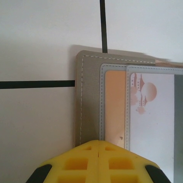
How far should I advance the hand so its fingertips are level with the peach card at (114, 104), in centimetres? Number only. 1.4
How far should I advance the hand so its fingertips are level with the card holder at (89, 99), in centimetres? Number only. 1.1
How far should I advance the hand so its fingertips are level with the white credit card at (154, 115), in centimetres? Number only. 1.9
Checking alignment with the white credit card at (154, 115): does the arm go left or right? right
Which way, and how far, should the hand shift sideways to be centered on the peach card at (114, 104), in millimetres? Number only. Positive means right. +10
